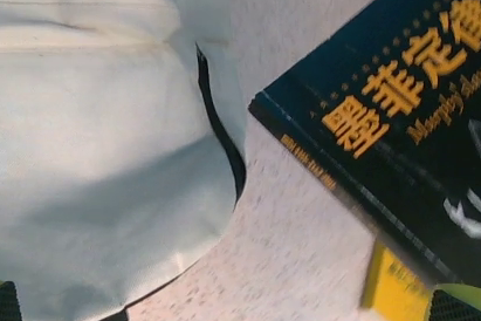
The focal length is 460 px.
Q: Suppose the dark navy book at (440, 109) and a cup placed at the exact middle of the image trade positions. Which way does the cup travel, left or right?
A: right
Q: Is the horizontal gap from the fabric at (29, 142) to the right edge bigger than half the image width?
A: yes
Q: Would nudging the camera leftward bring the fabric at (29, 142) closer to the middle of the view?
A: yes
